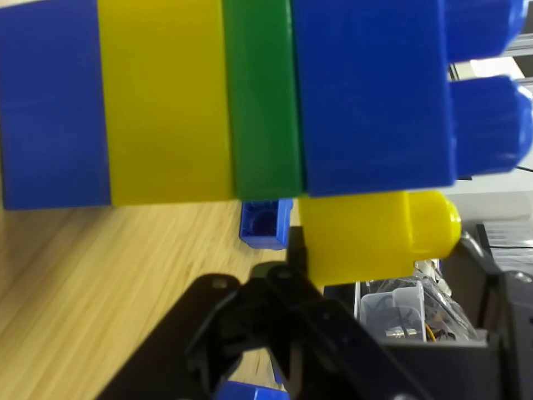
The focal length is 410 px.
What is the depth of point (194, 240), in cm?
25.7
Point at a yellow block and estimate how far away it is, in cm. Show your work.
Pixel: (357, 239)
Edge pixels: (305, 242), (461, 232)
Apparent size = √((461 - 305)² + (242 - 232)²) = 156 px
Real size ≈ 5.6 cm
Distance from the camera = focal length · real size / apparent size = 410 · 5.6 / 156 = 14.7 cm
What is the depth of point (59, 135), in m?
0.13
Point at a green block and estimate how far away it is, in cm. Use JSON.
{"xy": [263, 100], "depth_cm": 11.4}
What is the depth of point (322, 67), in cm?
10.9
